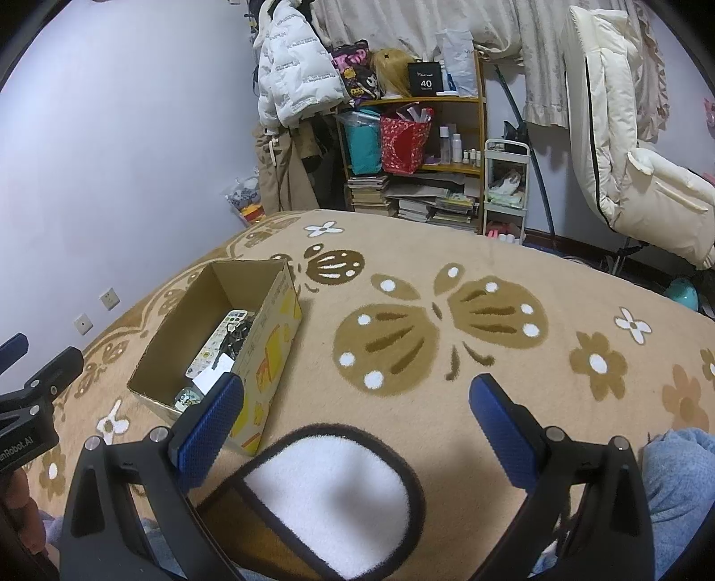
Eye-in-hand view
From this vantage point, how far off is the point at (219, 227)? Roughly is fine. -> Roughly 1.37 m.
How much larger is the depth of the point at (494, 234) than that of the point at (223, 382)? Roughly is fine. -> Roughly 1.06 m.
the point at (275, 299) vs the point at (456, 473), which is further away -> The point at (275, 299).
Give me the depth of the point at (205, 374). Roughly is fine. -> Roughly 0.31 m.
